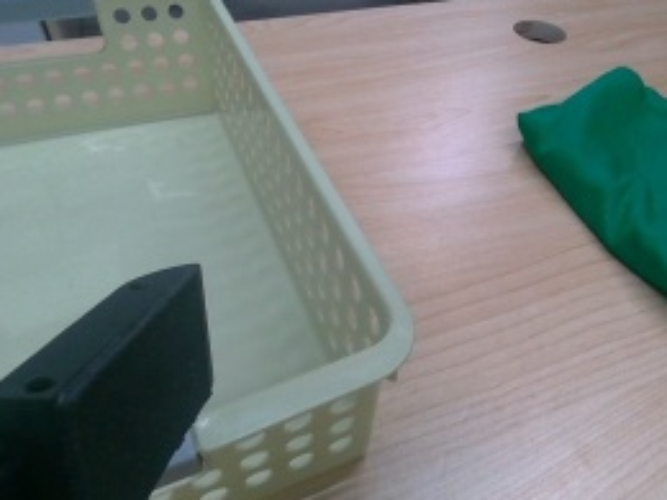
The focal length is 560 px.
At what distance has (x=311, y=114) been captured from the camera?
1.274 feet

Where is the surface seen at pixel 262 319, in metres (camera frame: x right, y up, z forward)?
(-0.032, -0.032, 0.263)

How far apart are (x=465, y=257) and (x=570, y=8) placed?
1.277ft

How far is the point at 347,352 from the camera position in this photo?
21.5cm

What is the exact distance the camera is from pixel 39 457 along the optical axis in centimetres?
6.2

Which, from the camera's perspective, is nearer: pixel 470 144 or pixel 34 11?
pixel 34 11

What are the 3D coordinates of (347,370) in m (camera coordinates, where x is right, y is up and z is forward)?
(0.004, -0.033, 0.150)

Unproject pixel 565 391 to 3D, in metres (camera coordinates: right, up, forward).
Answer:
(0.103, -0.063, 0.236)

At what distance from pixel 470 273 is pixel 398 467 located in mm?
112

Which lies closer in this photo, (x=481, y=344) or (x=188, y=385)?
(x=188, y=385)

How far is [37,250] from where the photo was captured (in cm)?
29.3

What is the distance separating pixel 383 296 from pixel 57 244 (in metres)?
0.20

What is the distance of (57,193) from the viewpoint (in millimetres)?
324

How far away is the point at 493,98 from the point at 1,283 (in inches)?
13.10

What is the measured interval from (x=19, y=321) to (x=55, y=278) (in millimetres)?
27

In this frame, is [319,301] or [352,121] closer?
[319,301]

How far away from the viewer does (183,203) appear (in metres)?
0.32

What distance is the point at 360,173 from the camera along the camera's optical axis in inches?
13.52

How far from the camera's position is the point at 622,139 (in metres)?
0.34

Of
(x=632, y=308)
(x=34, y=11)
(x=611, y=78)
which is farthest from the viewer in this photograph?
(x=611, y=78)

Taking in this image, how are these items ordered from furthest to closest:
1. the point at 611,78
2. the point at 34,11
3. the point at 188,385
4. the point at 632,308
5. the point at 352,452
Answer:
the point at 611,78 > the point at 34,11 > the point at 632,308 > the point at 352,452 > the point at 188,385

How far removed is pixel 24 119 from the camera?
349mm
